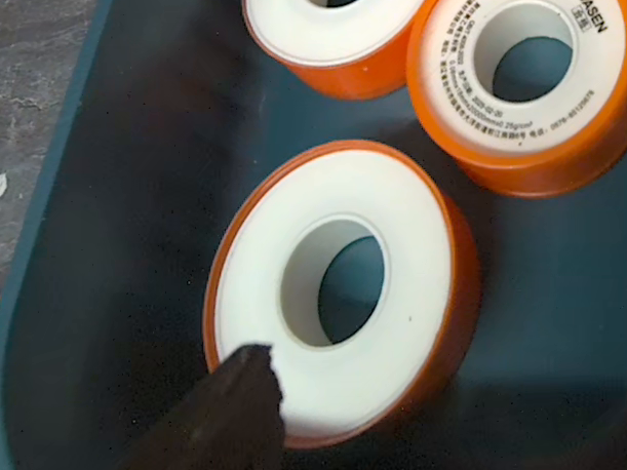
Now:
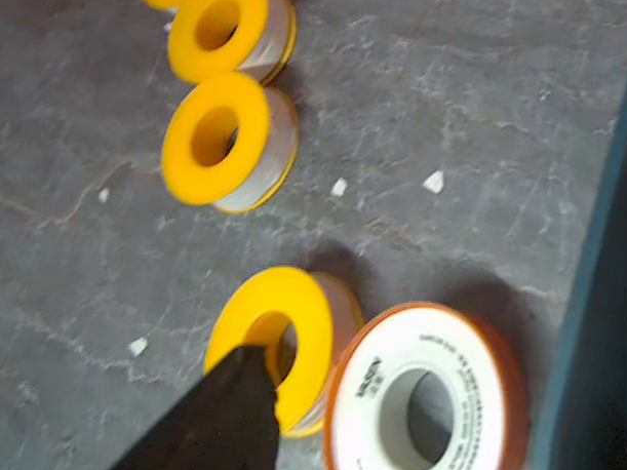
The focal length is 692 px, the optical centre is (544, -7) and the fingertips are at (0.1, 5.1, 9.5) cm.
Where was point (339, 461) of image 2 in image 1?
out of view
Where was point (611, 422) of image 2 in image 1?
[124, 313]
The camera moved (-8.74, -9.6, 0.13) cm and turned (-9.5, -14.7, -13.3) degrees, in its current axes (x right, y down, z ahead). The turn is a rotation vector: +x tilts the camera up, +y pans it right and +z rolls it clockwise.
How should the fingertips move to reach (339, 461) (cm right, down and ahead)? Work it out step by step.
In image 1: out of view, so can't triangulate
Depth by eye ≈ 24.7 cm
Right of the camera ≈ -7.4 cm
Down from the camera ≈ 15.6 cm
From the fingertips = (right, down, depth) - fingertips = (-7.4, 15.6, 24.7) - (0.1, 5.1, 9.5) = (-7.5, 10.5, 15.2) cm
Would closing now pinch that exact spot? no
